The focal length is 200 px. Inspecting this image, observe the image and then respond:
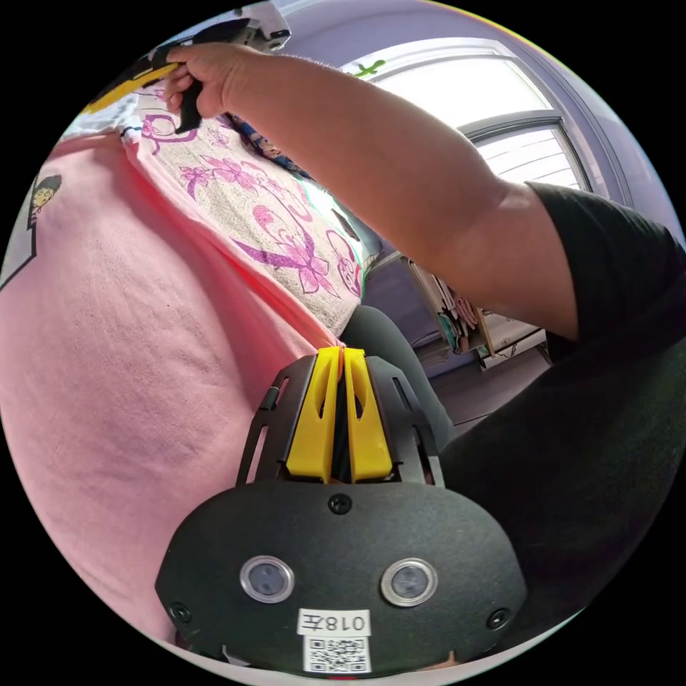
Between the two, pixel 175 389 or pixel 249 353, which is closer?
pixel 175 389

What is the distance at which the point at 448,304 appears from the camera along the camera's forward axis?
818mm

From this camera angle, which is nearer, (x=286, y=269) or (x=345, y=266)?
(x=286, y=269)

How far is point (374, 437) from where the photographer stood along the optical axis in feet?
0.235

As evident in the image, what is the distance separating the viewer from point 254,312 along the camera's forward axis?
160 millimetres

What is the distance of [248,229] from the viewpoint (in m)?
0.215

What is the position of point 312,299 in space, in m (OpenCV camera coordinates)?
(-0.045, -0.070, 0.271)

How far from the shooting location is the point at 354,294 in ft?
1.399

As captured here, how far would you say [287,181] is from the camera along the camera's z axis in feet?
1.440

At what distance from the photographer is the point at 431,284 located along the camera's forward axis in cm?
78.3

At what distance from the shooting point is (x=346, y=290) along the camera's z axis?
0.391 m

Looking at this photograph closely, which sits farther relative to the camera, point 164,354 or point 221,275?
point 221,275

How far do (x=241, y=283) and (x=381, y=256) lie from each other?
1.049 metres

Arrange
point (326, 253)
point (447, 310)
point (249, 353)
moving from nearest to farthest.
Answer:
point (249, 353) < point (326, 253) < point (447, 310)

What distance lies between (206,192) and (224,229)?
0.074 metres

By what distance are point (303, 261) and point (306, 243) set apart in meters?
0.084

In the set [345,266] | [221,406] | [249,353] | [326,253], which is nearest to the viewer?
[221,406]

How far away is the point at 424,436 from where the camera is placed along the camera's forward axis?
0.070 meters

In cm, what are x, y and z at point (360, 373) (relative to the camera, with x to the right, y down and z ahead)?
(0.8, 1.2, 10.3)

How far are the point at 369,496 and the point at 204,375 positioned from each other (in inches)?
5.07

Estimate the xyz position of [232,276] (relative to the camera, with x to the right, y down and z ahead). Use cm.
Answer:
(-9.7, -6.3, 15.2)

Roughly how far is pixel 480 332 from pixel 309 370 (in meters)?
1.037

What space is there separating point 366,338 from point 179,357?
27.5 cm
